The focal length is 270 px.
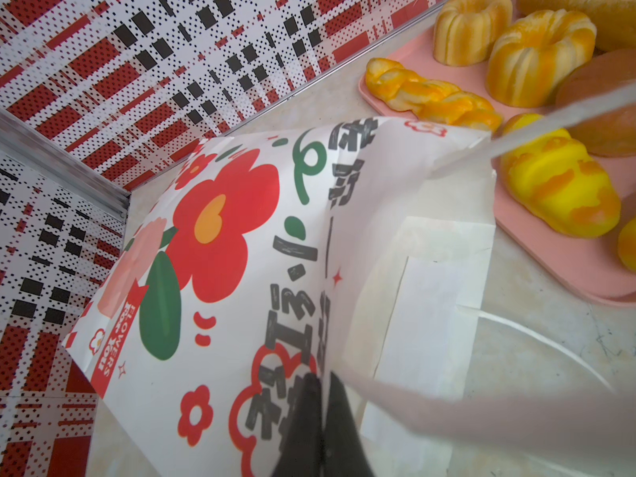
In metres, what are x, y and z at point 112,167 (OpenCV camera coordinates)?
(-0.384, -0.124, 0.503)

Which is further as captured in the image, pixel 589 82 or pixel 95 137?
pixel 95 137

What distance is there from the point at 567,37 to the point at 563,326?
0.826ft

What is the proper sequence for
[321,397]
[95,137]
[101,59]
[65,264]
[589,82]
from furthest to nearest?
[95,137] > [65,264] > [101,59] > [589,82] > [321,397]

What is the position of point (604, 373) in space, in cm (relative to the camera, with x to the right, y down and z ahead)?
(19.0, 8.4, 17.5)

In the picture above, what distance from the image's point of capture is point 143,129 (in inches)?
18.71

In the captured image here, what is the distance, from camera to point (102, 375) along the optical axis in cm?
17.1

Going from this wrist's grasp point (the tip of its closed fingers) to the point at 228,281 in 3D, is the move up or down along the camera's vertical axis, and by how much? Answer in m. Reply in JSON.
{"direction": "up", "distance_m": 0.027}

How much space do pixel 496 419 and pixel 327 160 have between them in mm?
201

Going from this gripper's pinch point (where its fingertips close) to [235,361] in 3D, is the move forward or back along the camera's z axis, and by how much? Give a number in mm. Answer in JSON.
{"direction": "forward", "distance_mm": 51}

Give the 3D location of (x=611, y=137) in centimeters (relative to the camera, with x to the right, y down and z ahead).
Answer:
(24.1, -7.7, 21.5)

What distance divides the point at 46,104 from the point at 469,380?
2.057ft

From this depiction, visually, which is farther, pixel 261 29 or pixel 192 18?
pixel 261 29

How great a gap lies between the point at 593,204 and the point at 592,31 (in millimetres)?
177

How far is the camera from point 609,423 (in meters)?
0.17

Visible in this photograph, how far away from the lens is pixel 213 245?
165 millimetres

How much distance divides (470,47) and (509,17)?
46 mm

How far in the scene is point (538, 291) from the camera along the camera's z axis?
20.9cm

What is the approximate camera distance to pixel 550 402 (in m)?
0.18

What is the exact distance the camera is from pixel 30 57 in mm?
361

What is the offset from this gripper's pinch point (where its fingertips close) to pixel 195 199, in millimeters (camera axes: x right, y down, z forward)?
(-85, -76, 93)

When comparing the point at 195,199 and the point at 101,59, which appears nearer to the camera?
the point at 195,199

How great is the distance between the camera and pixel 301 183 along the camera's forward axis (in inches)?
6.30

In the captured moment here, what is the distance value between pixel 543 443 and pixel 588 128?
23.4 centimetres

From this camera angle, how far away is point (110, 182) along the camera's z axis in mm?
521

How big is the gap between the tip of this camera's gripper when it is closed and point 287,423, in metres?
0.05

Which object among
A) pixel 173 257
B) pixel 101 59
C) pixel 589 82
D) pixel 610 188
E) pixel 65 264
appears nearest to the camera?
pixel 173 257
